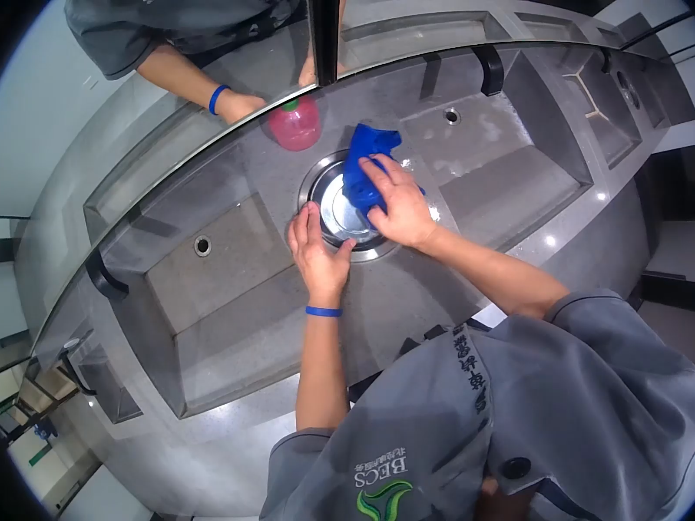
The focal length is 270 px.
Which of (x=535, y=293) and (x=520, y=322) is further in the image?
(x=535, y=293)

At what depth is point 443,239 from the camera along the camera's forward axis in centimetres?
37.6

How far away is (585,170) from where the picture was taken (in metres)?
0.500

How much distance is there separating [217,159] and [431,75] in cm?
51.4

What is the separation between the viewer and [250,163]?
456 mm

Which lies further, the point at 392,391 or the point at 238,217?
the point at 238,217

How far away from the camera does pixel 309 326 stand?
0.401 metres

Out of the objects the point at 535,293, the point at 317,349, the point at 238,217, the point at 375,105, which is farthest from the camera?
the point at 238,217

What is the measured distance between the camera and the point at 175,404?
0.522 metres

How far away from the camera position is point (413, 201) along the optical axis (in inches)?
15.44

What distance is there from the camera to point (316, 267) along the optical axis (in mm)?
409

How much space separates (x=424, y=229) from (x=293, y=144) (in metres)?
0.271

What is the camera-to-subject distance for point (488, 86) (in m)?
0.358

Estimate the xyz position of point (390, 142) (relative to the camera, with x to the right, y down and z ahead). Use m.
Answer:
(0.073, -0.209, 0.435)

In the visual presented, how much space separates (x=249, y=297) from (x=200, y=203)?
0.855ft

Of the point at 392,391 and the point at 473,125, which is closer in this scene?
the point at 392,391

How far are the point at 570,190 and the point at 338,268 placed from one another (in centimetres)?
69.0

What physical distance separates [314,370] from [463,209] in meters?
0.499

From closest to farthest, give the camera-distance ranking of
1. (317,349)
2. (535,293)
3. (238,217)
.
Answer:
(535,293), (317,349), (238,217)

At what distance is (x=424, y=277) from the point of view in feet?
1.571

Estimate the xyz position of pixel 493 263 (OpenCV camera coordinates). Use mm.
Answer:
(200, 5, 329)

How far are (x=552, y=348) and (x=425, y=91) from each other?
635mm

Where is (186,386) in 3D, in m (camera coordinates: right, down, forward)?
(-0.445, 0.341, 0.574)
